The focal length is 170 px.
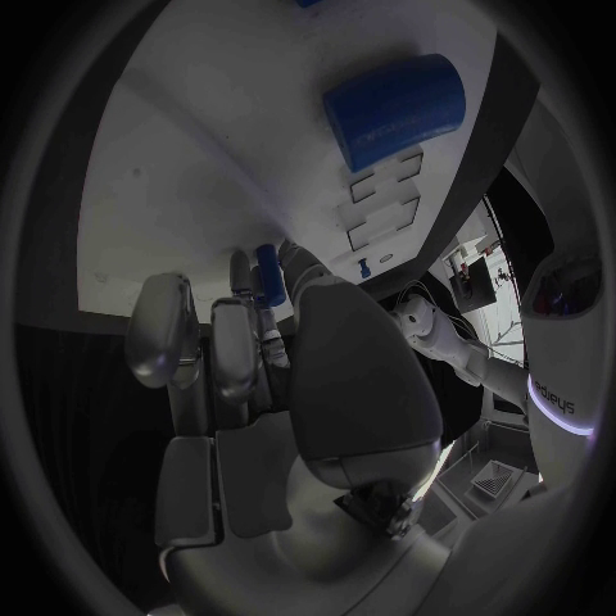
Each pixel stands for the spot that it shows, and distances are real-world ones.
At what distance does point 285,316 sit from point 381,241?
252 mm

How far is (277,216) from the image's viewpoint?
0.11 metres

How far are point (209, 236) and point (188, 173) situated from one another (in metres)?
0.04

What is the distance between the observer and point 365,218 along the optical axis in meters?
0.13

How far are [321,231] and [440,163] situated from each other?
12.5cm

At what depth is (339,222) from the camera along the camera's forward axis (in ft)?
0.50

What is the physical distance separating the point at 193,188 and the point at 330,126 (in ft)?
0.24

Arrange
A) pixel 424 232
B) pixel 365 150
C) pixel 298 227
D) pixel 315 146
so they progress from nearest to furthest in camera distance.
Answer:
pixel 365 150
pixel 315 146
pixel 298 227
pixel 424 232

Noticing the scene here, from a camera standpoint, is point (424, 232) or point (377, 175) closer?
point (377, 175)

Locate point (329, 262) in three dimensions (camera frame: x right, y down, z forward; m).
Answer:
(0.033, -0.046, 0.220)

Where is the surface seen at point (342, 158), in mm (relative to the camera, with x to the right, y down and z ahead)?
(24, -75, 93)

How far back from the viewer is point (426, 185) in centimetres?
12.6

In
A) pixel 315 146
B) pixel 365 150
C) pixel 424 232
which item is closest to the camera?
pixel 365 150

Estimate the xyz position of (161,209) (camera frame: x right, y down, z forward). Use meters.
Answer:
(-0.073, -0.040, 0.065)

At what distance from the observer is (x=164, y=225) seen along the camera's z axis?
73 mm

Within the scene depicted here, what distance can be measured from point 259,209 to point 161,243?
0.06 m

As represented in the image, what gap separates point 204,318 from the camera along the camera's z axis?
25.1 centimetres

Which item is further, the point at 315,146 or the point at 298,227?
the point at 298,227

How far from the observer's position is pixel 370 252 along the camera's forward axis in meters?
0.21

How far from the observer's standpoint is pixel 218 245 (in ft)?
0.35

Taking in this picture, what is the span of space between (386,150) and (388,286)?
1.606ft

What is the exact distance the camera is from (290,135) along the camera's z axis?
0.07m

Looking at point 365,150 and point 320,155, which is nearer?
point 365,150
